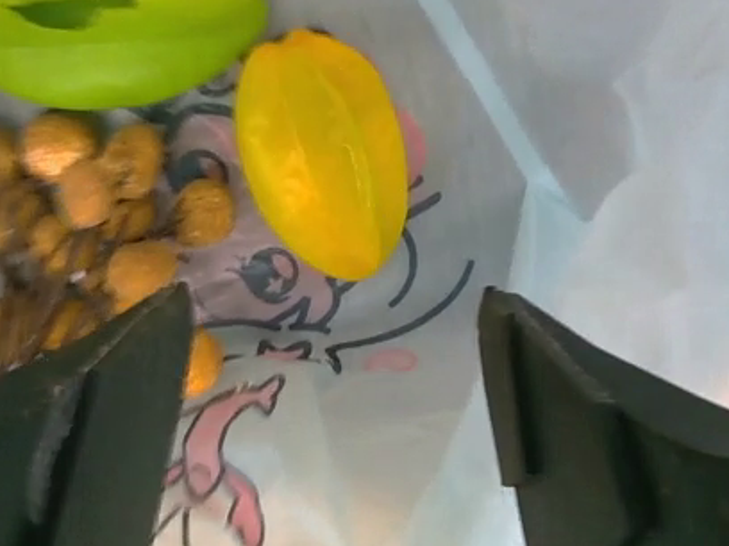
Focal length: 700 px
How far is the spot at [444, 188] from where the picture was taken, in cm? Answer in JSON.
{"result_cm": 30.1}

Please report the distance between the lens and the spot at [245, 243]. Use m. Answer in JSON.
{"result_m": 0.290}

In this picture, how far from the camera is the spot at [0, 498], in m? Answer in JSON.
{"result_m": 0.076}

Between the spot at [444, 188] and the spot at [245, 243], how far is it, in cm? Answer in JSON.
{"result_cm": 8.8}

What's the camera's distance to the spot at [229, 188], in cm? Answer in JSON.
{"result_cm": 28.1}

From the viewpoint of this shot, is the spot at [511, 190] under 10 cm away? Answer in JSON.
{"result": false}

